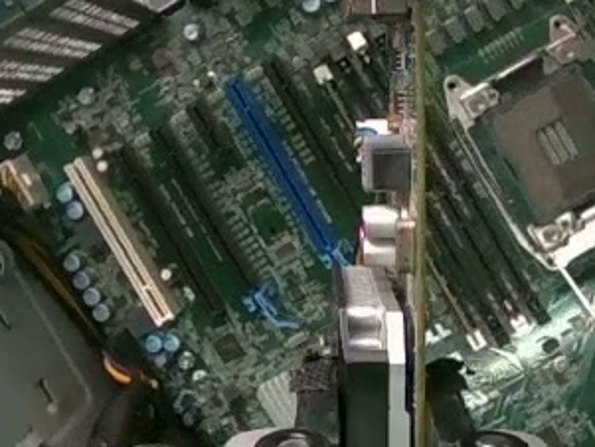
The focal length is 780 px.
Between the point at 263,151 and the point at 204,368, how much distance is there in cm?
10.9

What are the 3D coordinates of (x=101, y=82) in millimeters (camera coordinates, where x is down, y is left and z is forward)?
(-67, 92, 368)

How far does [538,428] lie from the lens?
1.225ft

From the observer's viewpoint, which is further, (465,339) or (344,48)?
(465,339)

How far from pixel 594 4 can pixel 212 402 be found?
0.849 feet

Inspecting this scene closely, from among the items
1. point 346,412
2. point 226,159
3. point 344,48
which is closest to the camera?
point 346,412

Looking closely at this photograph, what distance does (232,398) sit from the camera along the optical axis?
382 mm

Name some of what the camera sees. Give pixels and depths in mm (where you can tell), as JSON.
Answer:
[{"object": "square processor socket", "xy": [576, 165], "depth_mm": 352}, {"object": "gpu", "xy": [386, 264]}]

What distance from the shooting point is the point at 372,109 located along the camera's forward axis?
35.5cm

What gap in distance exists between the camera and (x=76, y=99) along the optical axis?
0.37 metres

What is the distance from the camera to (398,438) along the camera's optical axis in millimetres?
135

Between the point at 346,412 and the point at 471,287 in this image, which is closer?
the point at 346,412

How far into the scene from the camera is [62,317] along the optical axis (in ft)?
1.22

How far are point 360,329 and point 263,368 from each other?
0.805 ft

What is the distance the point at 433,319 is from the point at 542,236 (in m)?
0.06

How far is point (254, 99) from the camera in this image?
36.0cm

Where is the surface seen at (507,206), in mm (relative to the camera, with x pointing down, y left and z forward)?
(-8, -98, 359)

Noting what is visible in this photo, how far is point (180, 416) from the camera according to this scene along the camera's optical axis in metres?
0.38
